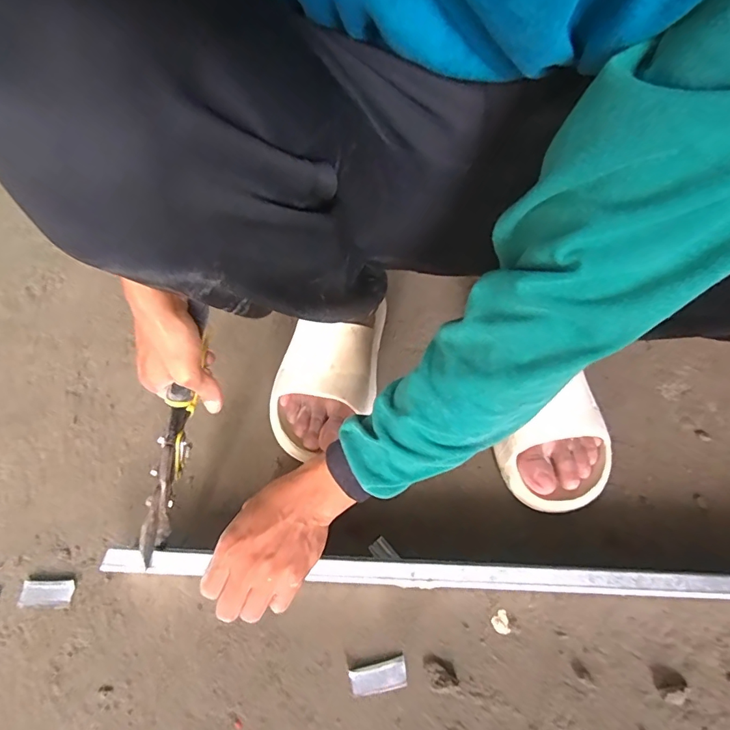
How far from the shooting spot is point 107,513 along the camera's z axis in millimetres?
465

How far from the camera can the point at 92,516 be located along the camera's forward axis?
0.464 meters

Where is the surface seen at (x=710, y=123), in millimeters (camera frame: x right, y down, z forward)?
(127, -88, 170)

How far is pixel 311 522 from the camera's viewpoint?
39.1cm

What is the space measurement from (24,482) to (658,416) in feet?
2.284

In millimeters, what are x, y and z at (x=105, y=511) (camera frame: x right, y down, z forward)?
(-261, 147, 466)

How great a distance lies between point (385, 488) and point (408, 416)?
0.069 m

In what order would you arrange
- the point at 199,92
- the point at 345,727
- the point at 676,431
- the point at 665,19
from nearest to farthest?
the point at 199,92 < the point at 665,19 < the point at 345,727 < the point at 676,431

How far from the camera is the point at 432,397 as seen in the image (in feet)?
1.025

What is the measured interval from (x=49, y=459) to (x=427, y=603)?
41.8 cm

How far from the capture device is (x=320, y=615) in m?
0.417

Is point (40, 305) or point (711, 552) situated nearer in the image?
point (711, 552)

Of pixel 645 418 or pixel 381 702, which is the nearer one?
pixel 381 702

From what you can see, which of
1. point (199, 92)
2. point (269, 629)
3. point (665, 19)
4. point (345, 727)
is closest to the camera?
point (199, 92)

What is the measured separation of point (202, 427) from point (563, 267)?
16.24 inches

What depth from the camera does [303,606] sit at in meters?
0.422

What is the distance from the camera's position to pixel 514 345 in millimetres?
270

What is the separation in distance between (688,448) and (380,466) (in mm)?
376

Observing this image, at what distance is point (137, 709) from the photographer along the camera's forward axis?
0.378 m

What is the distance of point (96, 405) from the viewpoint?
533mm

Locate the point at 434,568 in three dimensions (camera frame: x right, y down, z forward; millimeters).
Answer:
(58, 172, 391)

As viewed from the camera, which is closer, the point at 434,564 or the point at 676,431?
the point at 434,564

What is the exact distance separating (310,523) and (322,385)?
0.470 feet
